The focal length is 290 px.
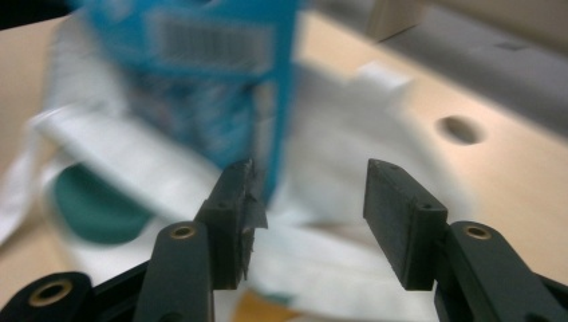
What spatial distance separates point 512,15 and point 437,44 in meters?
0.68

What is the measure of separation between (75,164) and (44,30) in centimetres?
31.0

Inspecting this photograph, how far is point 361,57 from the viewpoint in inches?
17.76

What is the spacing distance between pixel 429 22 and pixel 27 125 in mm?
2437

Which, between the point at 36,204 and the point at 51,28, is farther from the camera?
the point at 51,28

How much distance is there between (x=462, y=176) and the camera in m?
0.31

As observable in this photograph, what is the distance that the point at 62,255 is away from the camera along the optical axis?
22.8cm

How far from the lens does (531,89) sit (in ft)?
5.44

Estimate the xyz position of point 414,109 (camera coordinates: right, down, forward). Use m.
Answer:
(0.171, -0.067, 0.380)

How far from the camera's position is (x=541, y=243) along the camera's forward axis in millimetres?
266

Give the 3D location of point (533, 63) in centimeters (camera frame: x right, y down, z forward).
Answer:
(159.7, -61.8, 184.5)

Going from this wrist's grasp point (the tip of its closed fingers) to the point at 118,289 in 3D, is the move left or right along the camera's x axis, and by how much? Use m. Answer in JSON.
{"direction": "left", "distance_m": 0.039}

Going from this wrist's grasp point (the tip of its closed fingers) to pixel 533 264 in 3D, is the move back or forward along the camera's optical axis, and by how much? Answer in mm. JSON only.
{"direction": "forward", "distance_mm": 140}

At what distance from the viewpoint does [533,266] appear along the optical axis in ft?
0.82

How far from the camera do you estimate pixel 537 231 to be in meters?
0.27

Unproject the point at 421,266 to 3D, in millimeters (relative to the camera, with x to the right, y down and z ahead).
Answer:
(34, 26, 72)

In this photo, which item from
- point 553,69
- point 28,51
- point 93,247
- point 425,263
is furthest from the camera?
point 553,69

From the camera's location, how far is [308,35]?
1.578ft

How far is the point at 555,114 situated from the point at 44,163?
2086mm

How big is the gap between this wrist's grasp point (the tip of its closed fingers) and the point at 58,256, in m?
0.23

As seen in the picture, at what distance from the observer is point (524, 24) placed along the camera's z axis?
4.029 feet

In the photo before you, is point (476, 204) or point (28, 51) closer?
point (476, 204)

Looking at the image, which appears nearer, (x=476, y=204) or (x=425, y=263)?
(x=425, y=263)

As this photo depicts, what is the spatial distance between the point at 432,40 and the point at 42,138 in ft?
7.20

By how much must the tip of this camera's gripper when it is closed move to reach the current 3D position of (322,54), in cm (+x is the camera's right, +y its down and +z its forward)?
(5.1, -17.0, 33.6)

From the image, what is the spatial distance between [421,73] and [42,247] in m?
0.49

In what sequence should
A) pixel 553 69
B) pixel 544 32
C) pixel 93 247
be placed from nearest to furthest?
1. pixel 93 247
2. pixel 544 32
3. pixel 553 69
